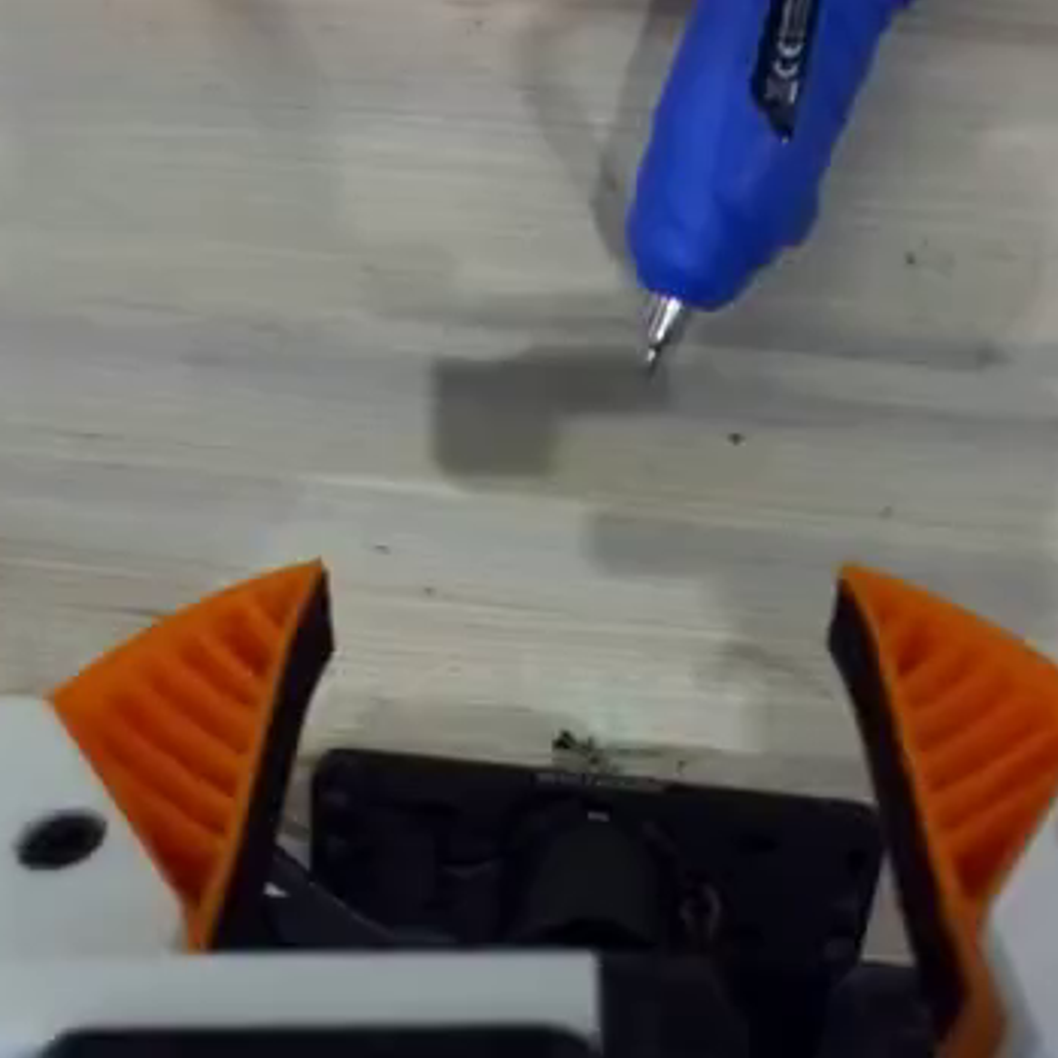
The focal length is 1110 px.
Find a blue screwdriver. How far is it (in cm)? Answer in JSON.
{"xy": [771, 59], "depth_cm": 26.2}
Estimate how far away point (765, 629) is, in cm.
37.0
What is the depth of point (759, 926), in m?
0.390
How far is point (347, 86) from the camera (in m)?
0.312
